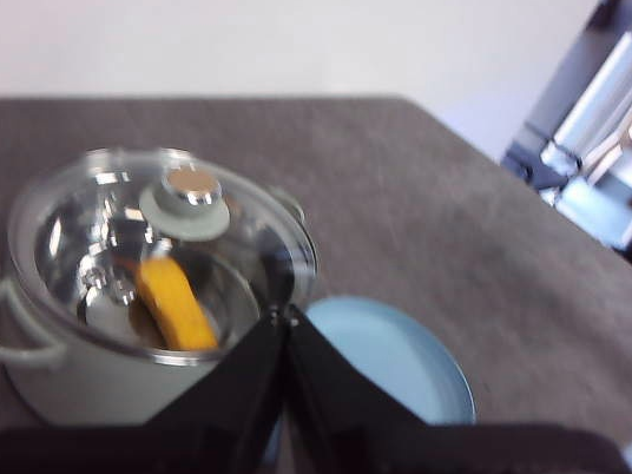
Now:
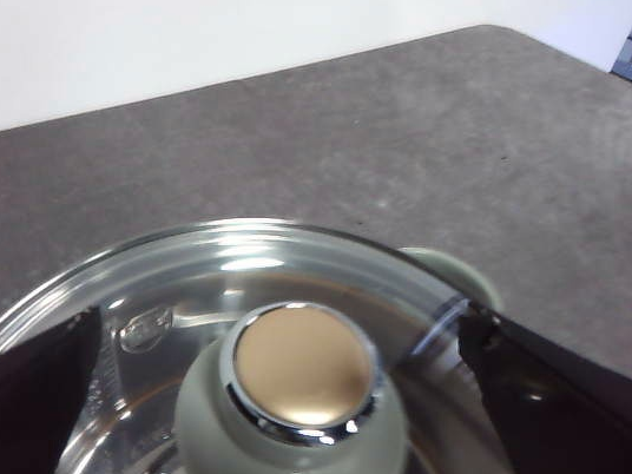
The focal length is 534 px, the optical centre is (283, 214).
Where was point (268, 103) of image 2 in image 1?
[219, 116]
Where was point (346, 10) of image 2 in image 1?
[288, 64]
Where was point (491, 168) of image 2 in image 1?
[360, 185]
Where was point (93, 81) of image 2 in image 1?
[99, 76]
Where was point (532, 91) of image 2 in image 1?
[410, 145]
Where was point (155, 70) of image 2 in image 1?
[143, 77]
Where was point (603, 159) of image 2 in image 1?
[438, 195]
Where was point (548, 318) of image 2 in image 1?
[361, 268]
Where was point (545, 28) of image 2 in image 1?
[446, 108]
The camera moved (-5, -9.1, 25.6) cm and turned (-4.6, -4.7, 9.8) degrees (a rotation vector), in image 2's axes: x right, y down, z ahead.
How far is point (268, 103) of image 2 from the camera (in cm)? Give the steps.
Match in image 1: (219, 116)
Lens distortion: small
Corrected for the turn = (219, 116) rotated by (4.6, 4.7, -9.8) degrees = (243, 81)
Parallax in x = 243 − 268 = -25 px
Pixels from centre = 243 − 283 = -40 px
Depth = (focal length × move right − pixels from centre × move ahead) / parallax = (534 × (-5) − (-40) × 25.6) / (-25) = (-2670 − (-1024)) / (-25) = -1646 / (-25) = 65.8 cm
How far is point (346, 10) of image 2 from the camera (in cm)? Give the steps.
Match in image 1: (288, 64)
Lens distortion: small
Corrected for the turn = (288, 64) rotated by (4.6, 4.7, -9.8) degrees = (302, 14)
Parallax in x = 302 − 346 = -44 px
Pixels from centre = 302 − 283 = 19 px
Depth = (focal length × move right − pixels from centre × move ahead) / parallax = (534 × (-5) − 19 × 25.6) / (-44) = (-2670 − 486.4) / (-44) = -3156.4 / (-44) = 71.7 cm
